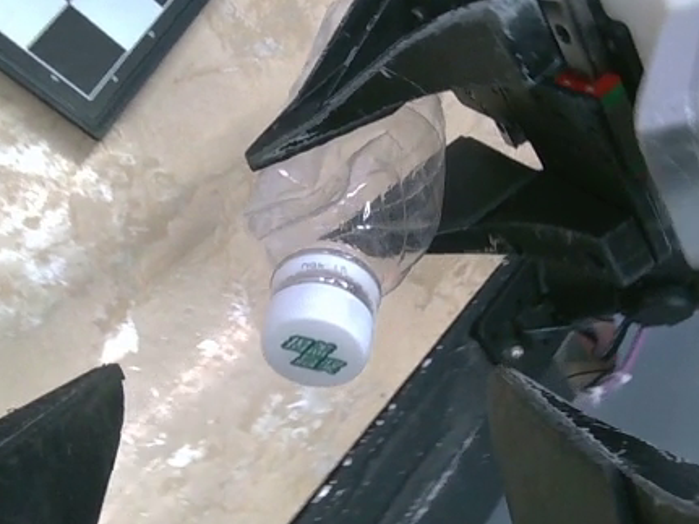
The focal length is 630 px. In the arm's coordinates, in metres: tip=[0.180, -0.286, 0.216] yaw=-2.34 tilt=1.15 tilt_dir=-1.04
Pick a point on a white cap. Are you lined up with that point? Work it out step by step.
White cap: at (318, 330)
Spot straight below the gripper: (108, 404)
Gap right in the image ~ 0.009 m
Gap up in the image ~ 0.013 m
Image right, in the arm's axes = (cos(yaw), sin(yaw)) = (cos(-2.34), sin(-2.34)) = (-0.696, -0.718)
Image up, in the arm's axes = (-sin(yaw), cos(yaw)) = (0.718, -0.696)
Move = gap right * image right + gap up * image up = 0.009 * (-0.696, -0.718) + 0.013 * (0.718, -0.696) = (0.003, -0.016) m
Target = tip + move = (0.180, -0.286) + (0.003, -0.016) = (0.183, -0.302) m
Distance to move = sqrt(0.003**2 + (-0.016)**2) = 0.016 m
Lined up (within 0.02 m)? 0.016 < 0.02, so yes
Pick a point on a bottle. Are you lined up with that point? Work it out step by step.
Bottle: at (344, 216)
Spot straight below the gripper: (108, 404)
Gap right in the image ~ 0.021 m
Gap up in the image ~ 0.048 m
Image right, in the arm's axes = (cos(yaw), sin(yaw)) = (cos(-2.34), sin(-2.34)) = (-0.696, -0.718)
Image up, in the arm's axes = (-sin(yaw), cos(yaw)) = (0.718, -0.696)
Move = gap right * image right + gap up * image up = 0.021 * (-0.696, -0.718) + 0.048 * (0.718, -0.696) = (0.020, -0.048) m
Target = tip + move = (0.180, -0.286) + (0.020, -0.048) = (0.200, -0.334) m
Distance to move = sqrt(0.020**2 + (-0.048)**2) = 0.052 m
Lined up (within 0.02 m)? 0.052 >= 0.02, so no
